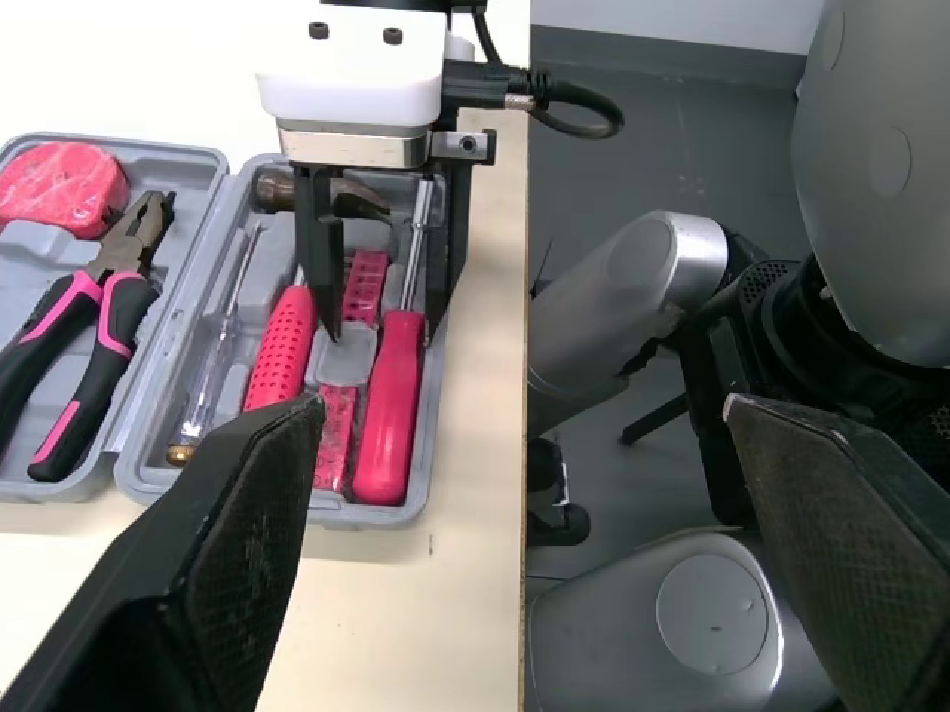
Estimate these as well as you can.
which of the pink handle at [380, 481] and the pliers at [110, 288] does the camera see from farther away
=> the pliers
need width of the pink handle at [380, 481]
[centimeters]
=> 2.0 cm
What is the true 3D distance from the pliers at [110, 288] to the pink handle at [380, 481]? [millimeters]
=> 154 mm
